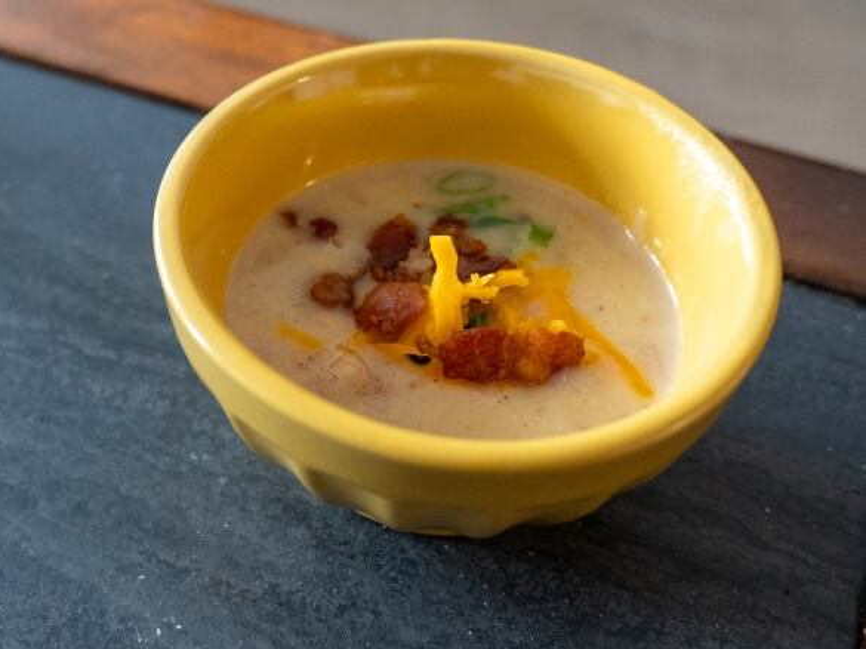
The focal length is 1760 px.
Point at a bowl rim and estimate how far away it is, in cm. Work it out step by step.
Position in the image: (446, 443)
Endpoints: (157, 257), (766, 337)
Size in the image = √((766 − 157)² + (337 − 257)²) = 614 px
Real size ≈ 11.3 cm
Distance = focal length × real size / size in the image = 1760 × 11.3 / 614 = 32.4 cm
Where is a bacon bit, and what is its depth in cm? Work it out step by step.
Position in the image: (509, 354)
Endpoints: (438, 357), (583, 351)
Size in the image = √((583 − 438)² + (357 − 351)²) = 145 px
Real size ≈ 2.9 cm
Distance = focal length × real size / size in the image = 1760 × 2.9 / 145 = 35.2 cm
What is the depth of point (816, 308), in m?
0.43
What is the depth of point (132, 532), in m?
0.38
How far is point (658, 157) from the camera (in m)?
0.38
